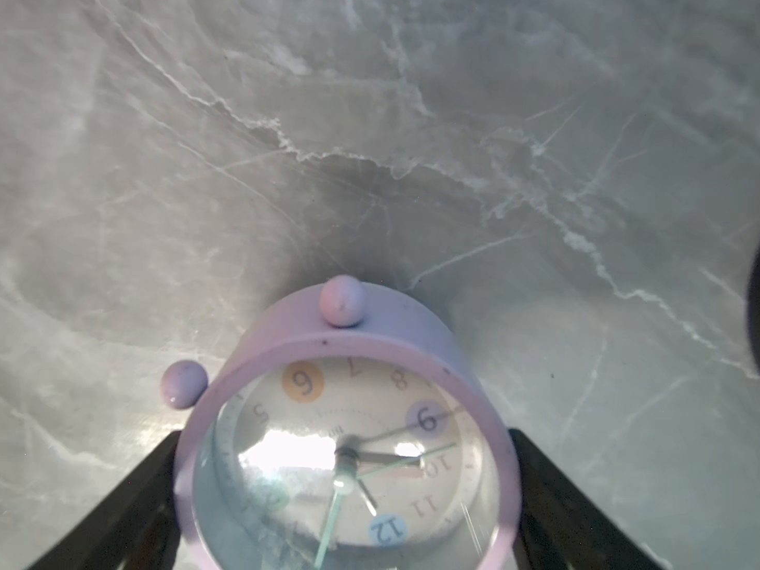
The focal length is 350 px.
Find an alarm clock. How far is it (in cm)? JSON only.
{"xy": [347, 460], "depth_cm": 9.3}
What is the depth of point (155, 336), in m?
0.139
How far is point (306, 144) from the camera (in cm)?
12.3
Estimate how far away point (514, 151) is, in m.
0.119
